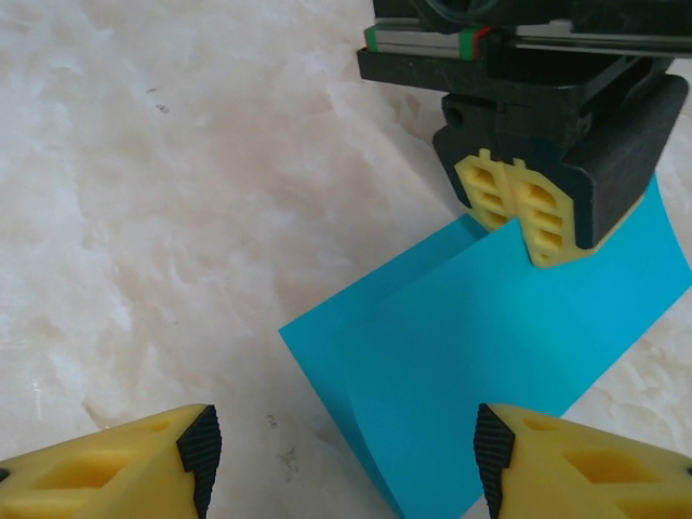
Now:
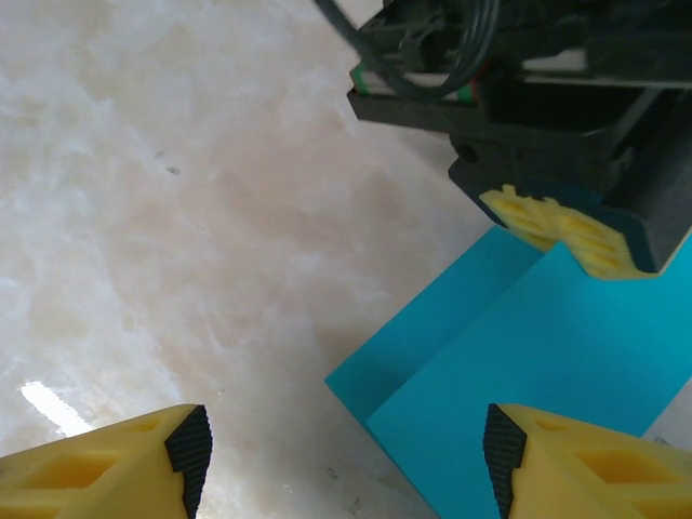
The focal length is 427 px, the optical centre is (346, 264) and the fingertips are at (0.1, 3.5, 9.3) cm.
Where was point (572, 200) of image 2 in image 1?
[537, 160]
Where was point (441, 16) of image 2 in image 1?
out of view
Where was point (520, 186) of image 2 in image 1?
[496, 148]
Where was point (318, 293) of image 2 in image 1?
[285, 249]
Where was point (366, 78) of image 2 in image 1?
[378, 35]
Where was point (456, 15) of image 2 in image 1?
out of view
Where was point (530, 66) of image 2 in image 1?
[523, 32]
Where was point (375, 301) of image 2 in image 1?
[339, 266]
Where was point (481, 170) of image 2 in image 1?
[464, 134]
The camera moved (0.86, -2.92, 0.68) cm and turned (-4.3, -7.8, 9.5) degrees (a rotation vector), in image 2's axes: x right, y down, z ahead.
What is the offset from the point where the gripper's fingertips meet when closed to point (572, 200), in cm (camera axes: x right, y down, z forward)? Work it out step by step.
Same point in image 1: (537, 160)
Lens distortion: small
Corrected for the turn = (537, 160) rotated by (4.3, 7.8, -9.5) degrees = (592, 78)
Disparity in y = 78 − 200 = -122 px
Pixels from centre = 78 − 264 = -186 px
Depth = (focal length × move down − pixels from centre × move ahead) ÷ disparity = (427 × (-2.92) − (-186) × 0.68) ÷ (-122) = (-1246.84 − (-126.48)) ÷ (-122) = -1120.36 ÷ (-122) = 9.2 cm
Right of the camera = (x − centre x) × depth ÷ focal length = (572 − 346) × 9.2 ÷ 427 = 4.9 cm
Down from the camera = (y − centre y) × depth ÷ focal length = (200 − 264) × 9.2 ÷ 427 = -1.4 cm
From the fingertips = (right, down, depth) − fingertips = (4.9, -1.4, 9.2) − (0.1, 3.5, 9.3) = (4.8, -4.9, -0.1) cm
Between the fingers? no
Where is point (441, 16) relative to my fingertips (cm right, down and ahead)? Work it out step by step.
Same point in image 1: out of view, so can't triangulate
Depth ≈ 8.9 cm
Right of the camera = (x − centre x) × depth ÷ focal length = (441 − 346) × 8.9 ÷ 427 = 2.0 cm
Down from the camera = (y − centre y) × depth ÷ focal length = (16 − 264) × 8.9 ÷ 427 = -5.2 cm
From the fingertips = (right, down, depth) − fingertips = (2.0, -5.2, 8.9) − (0.1, 3.5, 9.3) = (1.9, -8.7, -0.4) cm
Between the fingers? no
